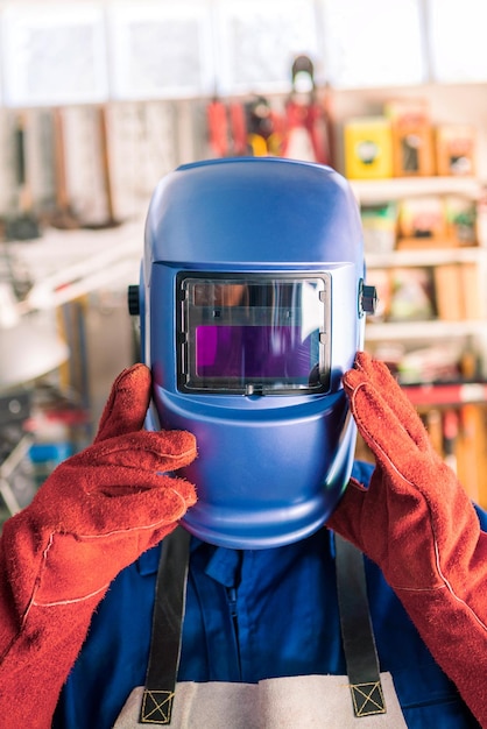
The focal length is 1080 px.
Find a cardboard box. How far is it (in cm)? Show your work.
Position in the image: (410, 137)
Edges: (406, 99), (416, 176)
Span in the image = sqrt((416 - 406)**2 + (176 - 99)**2) = 78 px
True span ~ 18.4 cm
Depth = focal length * true span / span in the image = 1080 * 18.4 / 78 = 254.8 cm
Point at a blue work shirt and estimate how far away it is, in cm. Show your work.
Position in the image: (252, 631)
Edges: (91, 631), (416, 631)
Span in the image = 416 - 91 = 325 px
True span ~ 32.9 cm
Depth = focal length * true span / span in the image = 1080 * 32.9 / 325 = 109.3 cm
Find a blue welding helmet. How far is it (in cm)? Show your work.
Position in the image: (254, 339)
Edges: (247, 161), (265, 545)
Span in the image = sqrt((265 - 247)**2 + (545 - 161)**2) = 384 px
True span ~ 37.8 cm
Depth = focal length * true span / span in the image = 1080 * 37.8 / 384 = 106.3 cm
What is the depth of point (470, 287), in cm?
260.6
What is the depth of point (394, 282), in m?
2.639
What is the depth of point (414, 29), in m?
2.852
